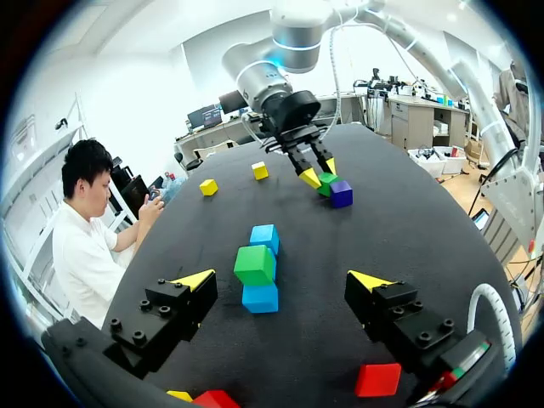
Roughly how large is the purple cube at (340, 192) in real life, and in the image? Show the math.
Physical span ≈ 4.1 cm
Endpoints: (338, 181), (343, 206)
Span in the image = √((343 - 338)² + (206 - 181)²) = 25 px
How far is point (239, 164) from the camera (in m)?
0.55
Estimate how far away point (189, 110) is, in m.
2.63
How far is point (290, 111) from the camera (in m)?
0.24
